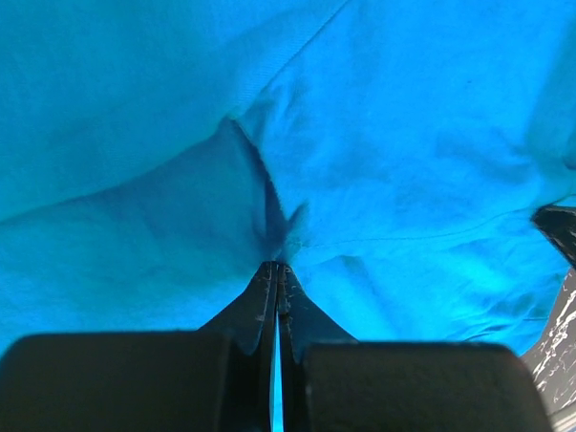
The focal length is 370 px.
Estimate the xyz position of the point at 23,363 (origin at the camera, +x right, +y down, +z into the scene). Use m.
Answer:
(-0.024, 0.013, 0.033)

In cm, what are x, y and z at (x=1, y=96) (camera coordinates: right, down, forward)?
(-7.0, -2.9, 8.9)

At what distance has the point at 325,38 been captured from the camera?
0.121m

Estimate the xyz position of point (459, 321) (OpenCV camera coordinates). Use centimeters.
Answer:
(11.3, 6.9, 24.3)

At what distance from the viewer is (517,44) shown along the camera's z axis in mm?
160

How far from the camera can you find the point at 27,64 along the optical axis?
89 mm

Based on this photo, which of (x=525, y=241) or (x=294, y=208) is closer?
(x=294, y=208)

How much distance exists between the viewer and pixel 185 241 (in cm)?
13.4

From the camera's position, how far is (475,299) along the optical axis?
24.0 cm

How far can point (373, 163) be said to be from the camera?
148 mm

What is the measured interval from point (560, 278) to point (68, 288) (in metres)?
0.309

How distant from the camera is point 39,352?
1.31 inches

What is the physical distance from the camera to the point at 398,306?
0.209 meters

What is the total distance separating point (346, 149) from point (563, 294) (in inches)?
11.25

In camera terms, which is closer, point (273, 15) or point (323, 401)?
point (323, 401)

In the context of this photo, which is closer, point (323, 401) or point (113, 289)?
point (323, 401)

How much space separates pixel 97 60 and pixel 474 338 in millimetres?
274

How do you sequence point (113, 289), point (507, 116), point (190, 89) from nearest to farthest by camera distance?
point (190, 89) → point (113, 289) → point (507, 116)

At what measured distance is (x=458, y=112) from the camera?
0.527 feet

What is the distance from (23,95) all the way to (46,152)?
0.048 ft

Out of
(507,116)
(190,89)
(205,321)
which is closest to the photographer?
(190,89)

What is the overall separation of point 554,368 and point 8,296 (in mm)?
490

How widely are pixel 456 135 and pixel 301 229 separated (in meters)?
0.081
